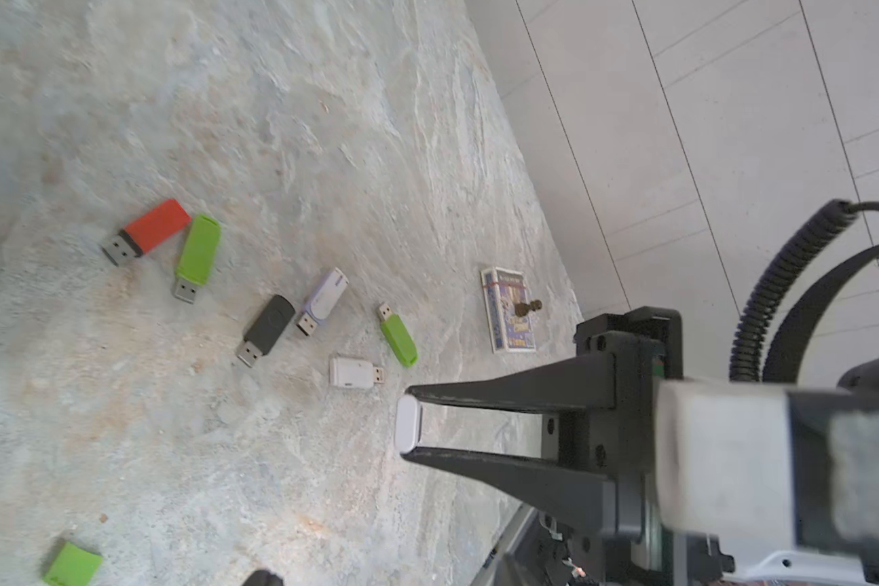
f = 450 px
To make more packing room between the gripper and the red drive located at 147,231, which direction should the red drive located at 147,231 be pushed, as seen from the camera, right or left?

Left

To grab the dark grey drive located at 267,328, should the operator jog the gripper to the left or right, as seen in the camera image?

Left

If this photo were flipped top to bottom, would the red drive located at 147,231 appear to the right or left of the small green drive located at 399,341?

Left

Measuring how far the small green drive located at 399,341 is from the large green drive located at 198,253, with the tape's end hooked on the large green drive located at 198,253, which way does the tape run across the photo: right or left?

Right

